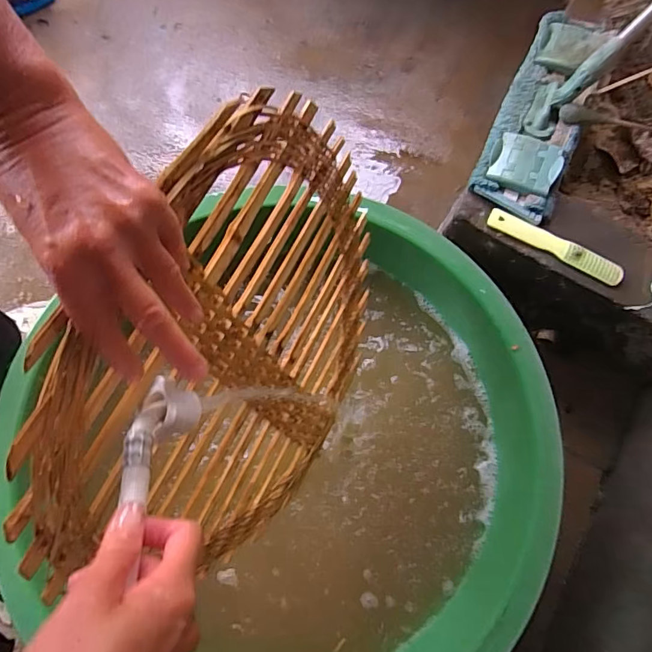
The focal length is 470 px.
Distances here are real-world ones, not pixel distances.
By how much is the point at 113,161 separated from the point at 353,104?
0.875 m

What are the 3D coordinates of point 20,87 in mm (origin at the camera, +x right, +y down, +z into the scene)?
(-145, -113, 223)

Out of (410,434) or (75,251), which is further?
(410,434)

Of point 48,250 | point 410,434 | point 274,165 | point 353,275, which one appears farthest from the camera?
point 410,434

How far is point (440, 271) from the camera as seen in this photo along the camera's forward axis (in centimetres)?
74.8

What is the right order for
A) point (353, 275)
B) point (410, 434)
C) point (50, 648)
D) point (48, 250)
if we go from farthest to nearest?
point (410, 434) → point (353, 275) → point (48, 250) → point (50, 648)

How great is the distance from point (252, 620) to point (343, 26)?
1195 mm

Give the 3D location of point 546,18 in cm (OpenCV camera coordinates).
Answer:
(39.2, -54.7, 83.7)

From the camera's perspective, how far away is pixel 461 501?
0.707m

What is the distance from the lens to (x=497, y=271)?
77.6cm

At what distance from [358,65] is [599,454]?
3.045 ft

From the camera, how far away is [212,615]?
2.094 feet

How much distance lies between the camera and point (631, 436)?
0.810 m

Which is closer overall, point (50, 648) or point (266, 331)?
point (50, 648)

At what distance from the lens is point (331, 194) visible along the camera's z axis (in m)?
0.509

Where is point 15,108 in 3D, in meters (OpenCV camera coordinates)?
(-0.148, -0.104, 0.224)

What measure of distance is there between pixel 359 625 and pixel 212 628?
0.654 ft

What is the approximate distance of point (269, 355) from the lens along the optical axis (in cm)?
50.1

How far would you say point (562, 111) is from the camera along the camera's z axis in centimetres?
75.9

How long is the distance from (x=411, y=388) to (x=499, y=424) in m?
0.146

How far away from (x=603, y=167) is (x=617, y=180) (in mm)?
33

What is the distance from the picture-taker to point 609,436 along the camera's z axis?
833mm

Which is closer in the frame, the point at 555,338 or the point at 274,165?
the point at 274,165
